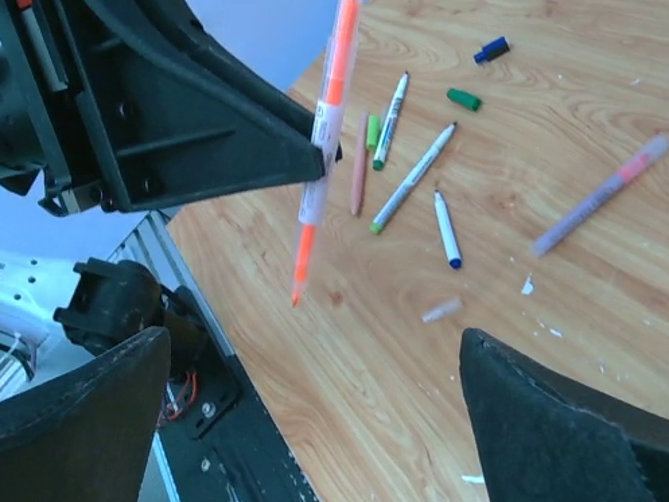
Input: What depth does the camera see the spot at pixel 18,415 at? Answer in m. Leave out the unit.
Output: 0.083
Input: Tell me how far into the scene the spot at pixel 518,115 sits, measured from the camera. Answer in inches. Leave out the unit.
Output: 18.8
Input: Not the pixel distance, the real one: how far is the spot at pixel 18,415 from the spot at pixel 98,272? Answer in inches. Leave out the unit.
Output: 16.1
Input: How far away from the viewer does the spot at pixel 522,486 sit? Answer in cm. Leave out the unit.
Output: 10.3
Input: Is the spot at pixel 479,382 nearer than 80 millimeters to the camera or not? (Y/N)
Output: N
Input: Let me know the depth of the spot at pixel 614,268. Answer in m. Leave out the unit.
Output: 0.359
